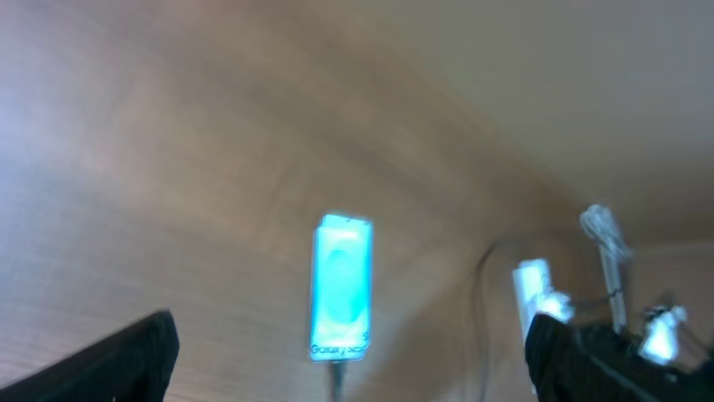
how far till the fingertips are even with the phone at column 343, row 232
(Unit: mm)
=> 299 millimeters
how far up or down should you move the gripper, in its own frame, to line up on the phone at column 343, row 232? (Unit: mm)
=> down by 149 millimeters
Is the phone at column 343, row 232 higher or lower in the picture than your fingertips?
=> higher
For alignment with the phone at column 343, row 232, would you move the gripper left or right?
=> left
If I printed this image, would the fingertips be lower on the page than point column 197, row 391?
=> no
